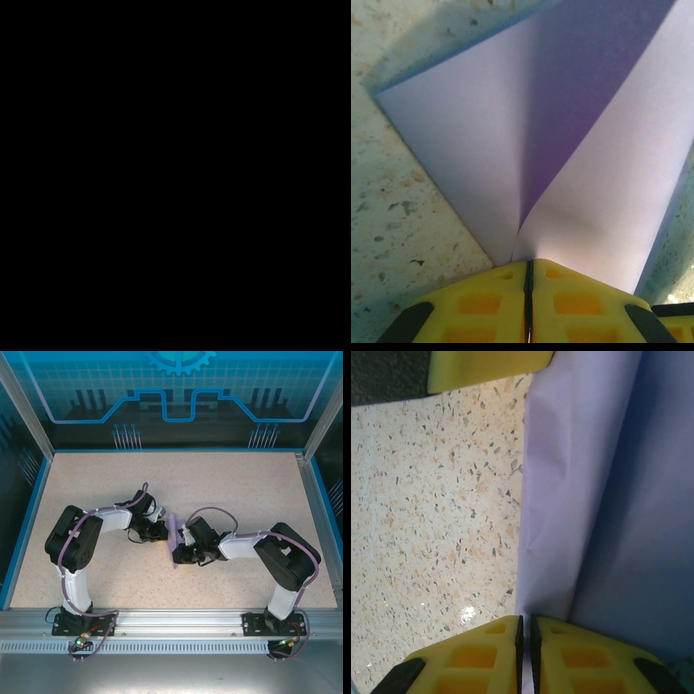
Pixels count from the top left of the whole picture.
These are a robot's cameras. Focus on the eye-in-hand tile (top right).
Prompt: Quick one: depth of the spot at [406, 248], in mm? A rough figure will do. Leave out the unit.
Response: 67

Prompt: Estimate the distance that separates the sheet at [580, 144] and the spot at [565, 122]. Give it in mm. A rough figure will do. Leave out the unit.
Response: 11

Prompt: Please report the distance between the lens and the sheet at [580, 144]. Give it in mm. A rough figure will do. Leave out the unit.
Response: 90

Prompt: Depth reading at the spot at [565, 122], in mm? A rough figure will do. Leave out the unit.
Response: 84

Prompt: Relative to the spot at [473, 177], how far back does the spot at [661, 253] sit, in mm? A rough figure will do. Leave out the unit.
Response: 84

Prompt: Depth comparison between the spot at [416, 157] and the spot at [556, 144]: which is farther?
Response: spot at [556, 144]

Prompt: Please give distance of the spot at [406, 248] from the spot at [648, 11]. Give it in mm. A rough figure will do. Leave out the unit.
Response: 103

